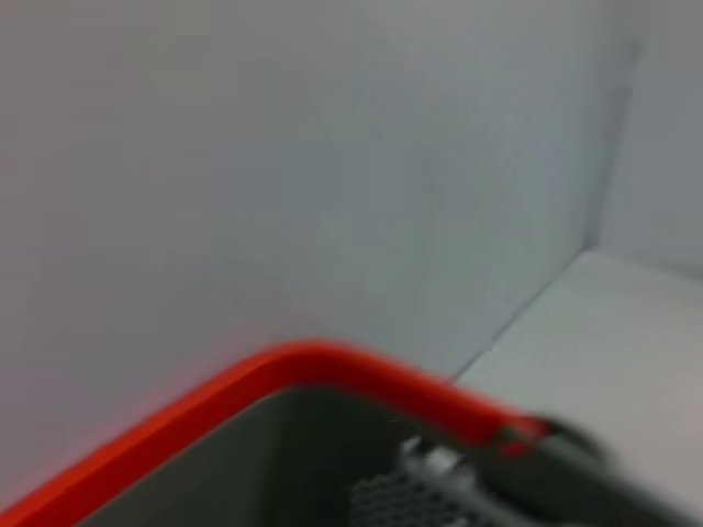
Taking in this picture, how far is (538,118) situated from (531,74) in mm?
52

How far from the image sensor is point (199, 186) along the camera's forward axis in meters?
0.30

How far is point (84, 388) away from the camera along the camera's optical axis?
28.1 centimetres

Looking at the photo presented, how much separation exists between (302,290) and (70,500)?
0.16m

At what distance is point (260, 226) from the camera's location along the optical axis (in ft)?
1.11

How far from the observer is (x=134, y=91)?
257 millimetres

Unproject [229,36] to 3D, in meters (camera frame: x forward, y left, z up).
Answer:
(0.285, 0.049, 0.098)

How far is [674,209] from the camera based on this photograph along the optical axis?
2.389ft

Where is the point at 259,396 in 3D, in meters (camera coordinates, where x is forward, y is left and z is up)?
(0.351, 0.044, -0.068)

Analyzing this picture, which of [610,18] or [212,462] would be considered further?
[610,18]

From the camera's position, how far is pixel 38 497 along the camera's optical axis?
272mm

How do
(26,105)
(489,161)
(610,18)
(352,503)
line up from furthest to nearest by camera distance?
(610,18) > (489,161) > (352,503) > (26,105)

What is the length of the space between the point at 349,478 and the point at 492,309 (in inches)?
11.93

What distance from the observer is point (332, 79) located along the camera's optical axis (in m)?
0.34

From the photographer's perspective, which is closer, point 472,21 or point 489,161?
point 472,21

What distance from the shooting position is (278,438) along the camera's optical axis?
37.0 centimetres

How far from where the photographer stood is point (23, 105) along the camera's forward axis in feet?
0.74

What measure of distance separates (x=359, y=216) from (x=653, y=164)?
45.5 cm

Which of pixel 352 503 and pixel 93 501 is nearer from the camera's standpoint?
pixel 93 501

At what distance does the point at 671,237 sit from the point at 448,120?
415 mm

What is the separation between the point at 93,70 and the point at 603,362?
0.54 meters

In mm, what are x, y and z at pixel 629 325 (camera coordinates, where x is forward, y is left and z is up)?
(682, -289, -58)

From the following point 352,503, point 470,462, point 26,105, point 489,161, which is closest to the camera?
point 26,105
